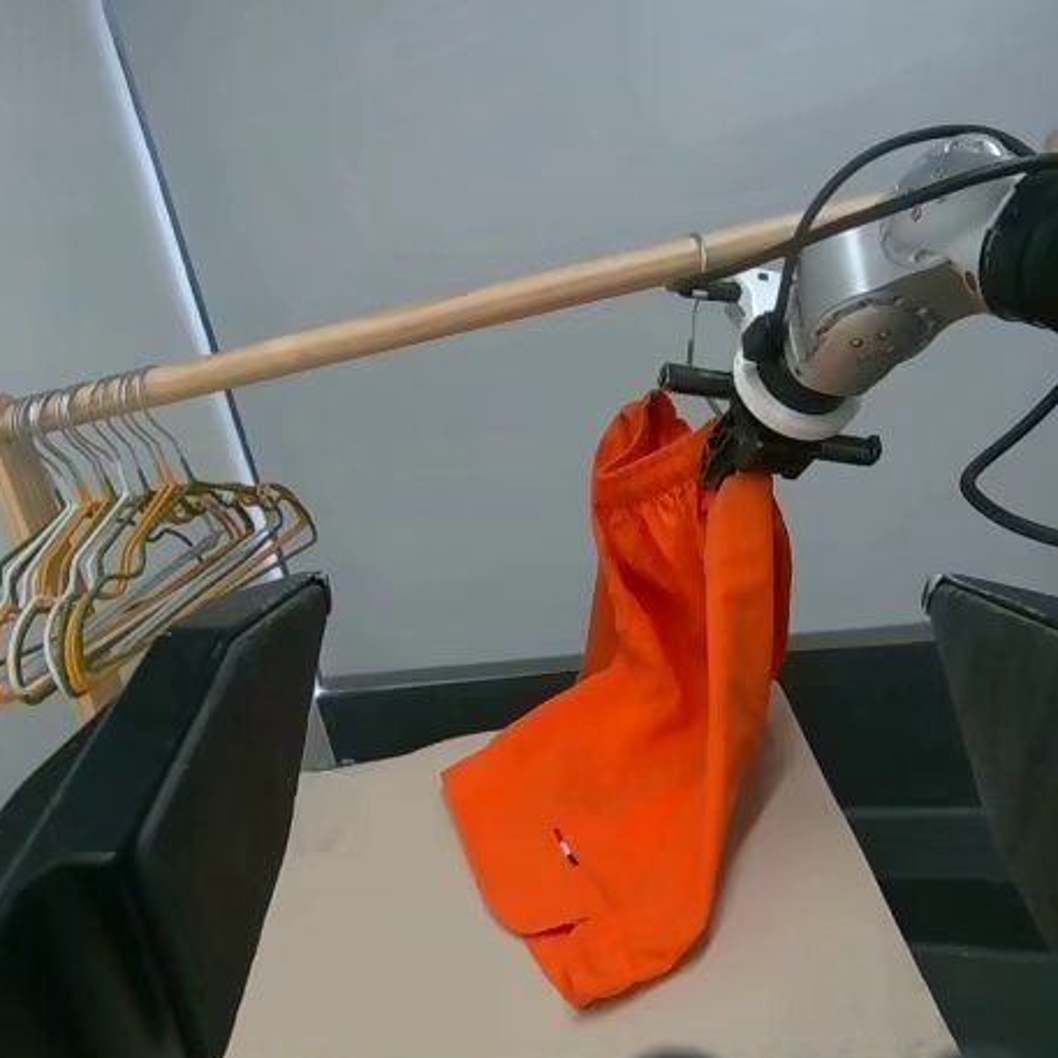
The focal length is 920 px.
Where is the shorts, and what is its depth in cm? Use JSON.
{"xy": [656, 693], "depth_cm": 56.4}
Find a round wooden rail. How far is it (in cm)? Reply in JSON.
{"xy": [447, 311], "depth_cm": 56.7}
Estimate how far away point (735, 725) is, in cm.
44.7
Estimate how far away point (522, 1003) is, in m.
0.392
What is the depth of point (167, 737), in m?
0.067
